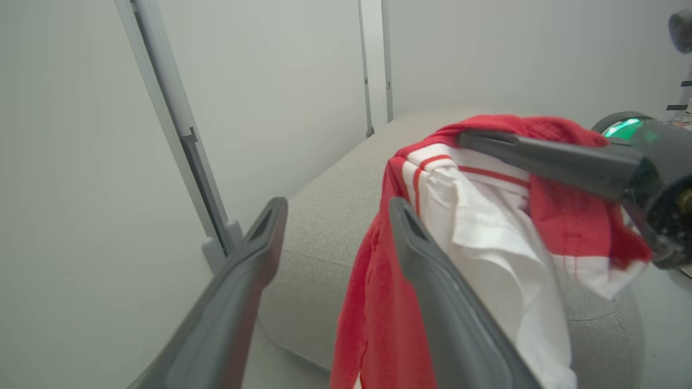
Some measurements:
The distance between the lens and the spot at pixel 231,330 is 2.4 inches.
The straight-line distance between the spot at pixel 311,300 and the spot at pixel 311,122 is 30.2 inches.
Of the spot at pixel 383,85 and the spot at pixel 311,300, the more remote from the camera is the spot at pixel 383,85.
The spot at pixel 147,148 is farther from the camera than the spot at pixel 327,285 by 5.4 inches.
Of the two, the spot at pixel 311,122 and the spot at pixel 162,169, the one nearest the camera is the spot at pixel 162,169.
